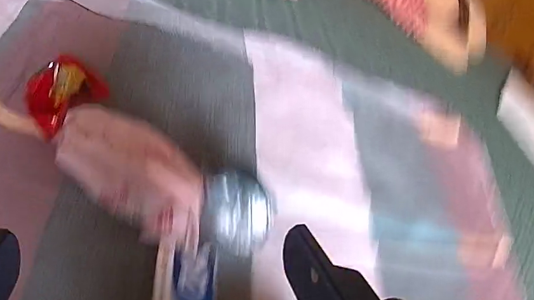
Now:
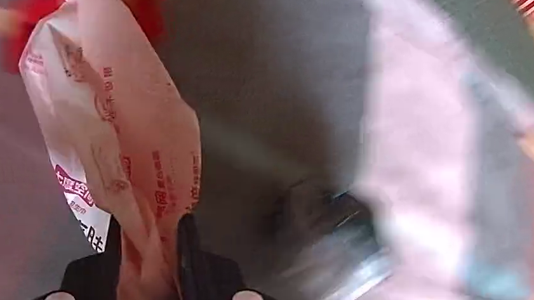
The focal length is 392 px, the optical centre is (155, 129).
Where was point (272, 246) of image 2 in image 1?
hidden
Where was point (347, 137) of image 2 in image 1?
[243, 149]
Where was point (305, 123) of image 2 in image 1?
[208, 145]
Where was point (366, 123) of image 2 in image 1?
[256, 138]
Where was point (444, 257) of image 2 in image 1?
[351, 218]
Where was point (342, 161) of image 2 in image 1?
[242, 164]
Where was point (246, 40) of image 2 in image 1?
[157, 100]
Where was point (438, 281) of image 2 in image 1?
[351, 235]
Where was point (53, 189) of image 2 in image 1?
[44, 204]
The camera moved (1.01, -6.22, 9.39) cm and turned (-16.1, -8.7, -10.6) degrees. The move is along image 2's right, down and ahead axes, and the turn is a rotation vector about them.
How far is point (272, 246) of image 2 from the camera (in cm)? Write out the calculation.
In image 1: hidden, so can't triangulate
Depth ~ 19.1 cm
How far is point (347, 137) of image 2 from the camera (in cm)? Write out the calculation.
In image 1: (243, 149)
Lens distortion: too large to triangulate
Depth ~ 23.1 cm
